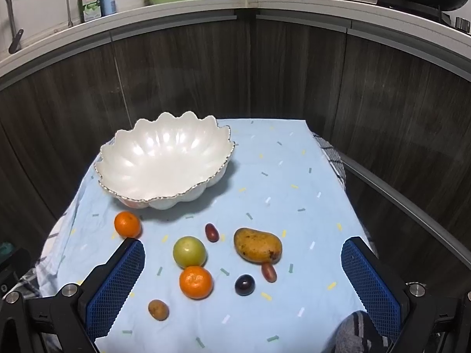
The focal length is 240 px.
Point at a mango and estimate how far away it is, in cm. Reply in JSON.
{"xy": [257, 245], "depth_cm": 31.6}
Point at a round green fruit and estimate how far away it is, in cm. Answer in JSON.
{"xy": [189, 252], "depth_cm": 30.5}
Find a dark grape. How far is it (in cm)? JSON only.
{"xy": [244, 285], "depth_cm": 28.4}
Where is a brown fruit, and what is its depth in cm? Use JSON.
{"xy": [158, 309], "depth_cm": 25.4}
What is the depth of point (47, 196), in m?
0.601
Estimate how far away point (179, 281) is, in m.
0.305
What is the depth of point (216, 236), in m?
0.358
